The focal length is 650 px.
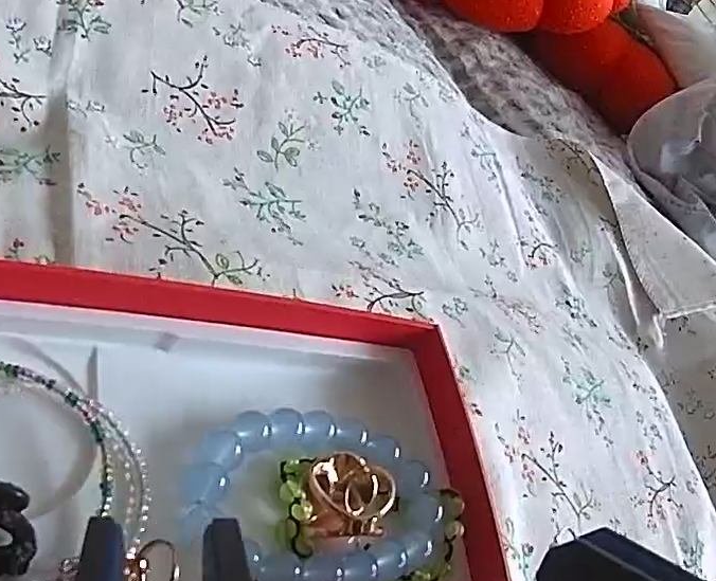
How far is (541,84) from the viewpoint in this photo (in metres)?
0.70

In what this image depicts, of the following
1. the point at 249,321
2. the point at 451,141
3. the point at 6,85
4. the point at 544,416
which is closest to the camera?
the point at 249,321

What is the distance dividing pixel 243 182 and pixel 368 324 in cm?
15.3

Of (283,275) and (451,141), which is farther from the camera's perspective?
(451,141)

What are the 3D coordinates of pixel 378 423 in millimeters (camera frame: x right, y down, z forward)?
(7, 40, 199)

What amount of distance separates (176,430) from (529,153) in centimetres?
45.1

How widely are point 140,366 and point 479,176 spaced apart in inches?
13.30

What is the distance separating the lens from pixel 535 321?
39.3 cm

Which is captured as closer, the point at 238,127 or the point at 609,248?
the point at 238,127

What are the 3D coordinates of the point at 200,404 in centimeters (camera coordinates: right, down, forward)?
(-4.3, 3.1, 17.2)

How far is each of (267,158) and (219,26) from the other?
0.282 feet

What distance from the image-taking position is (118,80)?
31.3 cm

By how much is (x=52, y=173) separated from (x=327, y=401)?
15.8 centimetres

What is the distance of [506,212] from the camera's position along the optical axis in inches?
18.21

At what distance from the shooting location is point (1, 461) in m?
0.13

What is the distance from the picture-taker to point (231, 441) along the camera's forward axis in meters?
0.16

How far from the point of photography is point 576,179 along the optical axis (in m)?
0.54

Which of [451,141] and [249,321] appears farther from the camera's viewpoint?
[451,141]

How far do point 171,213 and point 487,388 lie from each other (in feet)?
0.55

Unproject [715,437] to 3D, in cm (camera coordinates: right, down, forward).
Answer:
(29.3, 10.0, 45.4)

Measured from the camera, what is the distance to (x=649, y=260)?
0.52m

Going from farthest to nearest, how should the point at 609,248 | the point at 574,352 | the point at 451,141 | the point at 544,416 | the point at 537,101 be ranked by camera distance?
1. the point at 537,101
2. the point at 609,248
3. the point at 451,141
4. the point at 574,352
5. the point at 544,416

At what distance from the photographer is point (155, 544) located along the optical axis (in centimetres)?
14.0
